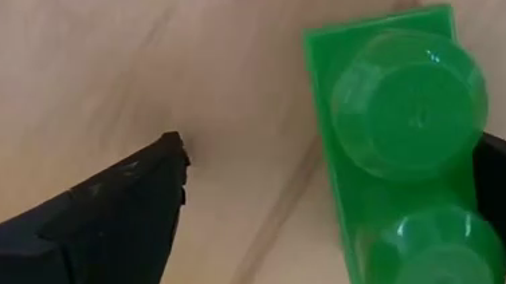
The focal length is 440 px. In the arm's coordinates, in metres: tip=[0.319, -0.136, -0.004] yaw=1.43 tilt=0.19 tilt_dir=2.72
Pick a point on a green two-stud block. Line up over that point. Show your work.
Green two-stud block: at (407, 144)
Where the gripper would land: (323, 156)
Gap right in the image: about 0.009 m
Gap up in the image: about 0.014 m
Image right, in the arm's axes = (cos(yaw), sin(yaw)) = (cos(1.43), sin(1.43)) = (0.140, 0.990)
Image up, in the arm's axes = (-sin(yaw), cos(yaw)) = (-0.990, 0.140)
Move = gap right * image right + gap up * image up = 0.009 * (0.140, 0.990) + 0.014 * (-0.990, 0.140) = (-0.013, 0.011) m
Goal = tip + move = (0.319, -0.136) + (-0.013, 0.011) = (0.306, -0.125) m
Length of the move = sqrt((-0.013)^2 + 0.011^2) = 0.017 m
Lined up already (within 0.02 m)? 0.017 < 0.02, so yes
